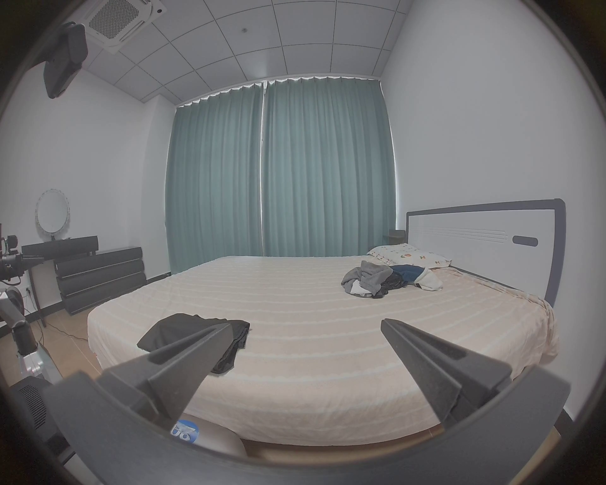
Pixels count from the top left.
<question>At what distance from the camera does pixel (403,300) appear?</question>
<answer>~0.621 meters.</answer>
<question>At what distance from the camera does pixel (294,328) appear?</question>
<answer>~0.493 meters.</answer>
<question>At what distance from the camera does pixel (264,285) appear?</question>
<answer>~0.867 meters.</answer>
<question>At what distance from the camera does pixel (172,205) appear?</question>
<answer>~2.075 meters.</answer>
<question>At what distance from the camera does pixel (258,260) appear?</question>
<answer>~1.587 meters.</answer>
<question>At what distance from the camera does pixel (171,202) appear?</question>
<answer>~2.070 meters.</answer>
